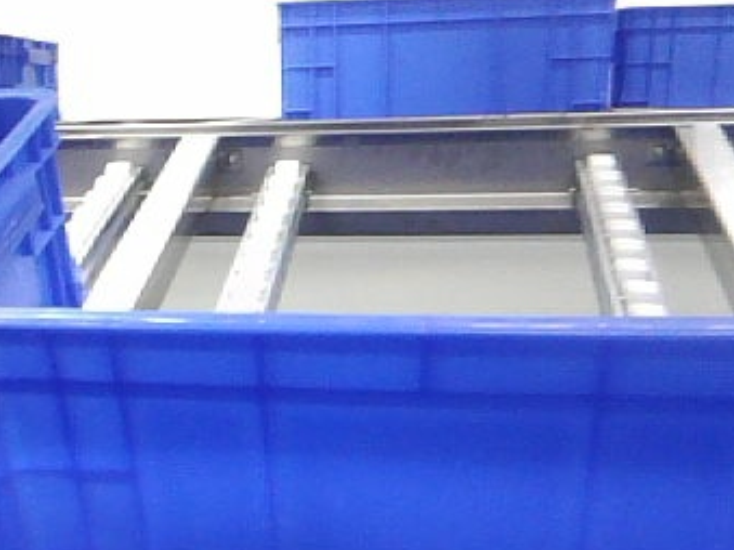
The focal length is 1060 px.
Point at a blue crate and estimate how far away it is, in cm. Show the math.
Position in the image: (473, 53)
Opposite edges: (281, 60), (610, 48)
Size in the image = √((610 - 281)² + (60 - 48)²) = 329 px
Physical size ≈ 41.9 cm
Depth = focal length × physical size / size in the image = 1060 × 41.9 / 329 = 135.0 cm
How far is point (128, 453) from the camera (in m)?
0.493
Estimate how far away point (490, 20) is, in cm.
136.8
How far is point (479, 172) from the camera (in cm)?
107.9
